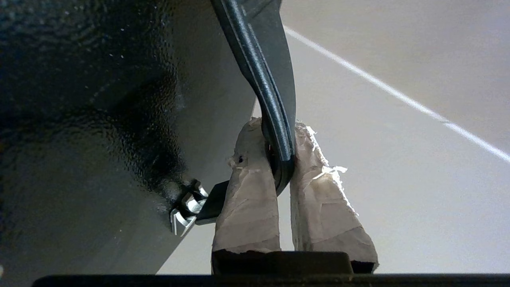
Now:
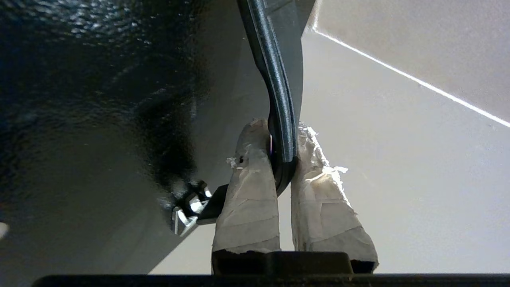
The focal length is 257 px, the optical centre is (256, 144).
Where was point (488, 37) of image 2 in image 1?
out of view
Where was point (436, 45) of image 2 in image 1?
out of view
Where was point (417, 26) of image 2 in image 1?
out of view
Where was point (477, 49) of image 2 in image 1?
out of view
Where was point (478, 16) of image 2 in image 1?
out of view
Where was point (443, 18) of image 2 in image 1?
out of view
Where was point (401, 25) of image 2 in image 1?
out of view
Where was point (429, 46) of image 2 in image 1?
out of view
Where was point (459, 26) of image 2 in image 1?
out of view
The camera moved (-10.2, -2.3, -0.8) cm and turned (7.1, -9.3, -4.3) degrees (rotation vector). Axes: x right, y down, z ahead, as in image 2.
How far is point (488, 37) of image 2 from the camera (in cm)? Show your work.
Match in image 1: out of view, so can't triangulate
Estimated depth ≈ 29.6 cm
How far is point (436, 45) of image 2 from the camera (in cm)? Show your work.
Match in image 1: out of view, so can't triangulate
Estimated depth ≈ 34.5 cm
